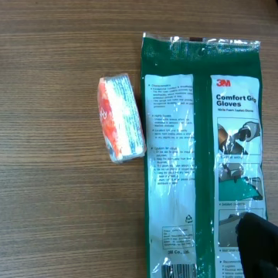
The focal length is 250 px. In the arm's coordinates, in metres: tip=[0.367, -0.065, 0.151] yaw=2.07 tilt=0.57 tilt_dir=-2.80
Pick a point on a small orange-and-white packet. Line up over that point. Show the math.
Small orange-and-white packet: at (119, 118)
Where the gripper would land: (93, 189)
Offset right in the image ≈ 0.019 m
Offset up in the image ≈ 0.064 m
Image right, in the arm's axes = (cos(yaw), sin(yaw)) = (cos(2.07), sin(2.07)) = (-0.479, 0.878)
Image up, in the arm's axes = (-sin(yaw), cos(yaw)) = (-0.878, -0.479)
Move = offset right × image right + offset up × image up = 0.019 × (-0.479, 0.878) + 0.064 × (-0.878, -0.479) = (-0.065, -0.014) m
Target = tip + move = (0.367, -0.065) + (-0.065, -0.014) = (0.302, -0.079) m
Distance to move = √((-0.065)² + (-0.014)²) = 0.066 m
Lined up to begin with (within 0.02 m)? 0.066 ≥ 0.02, so no
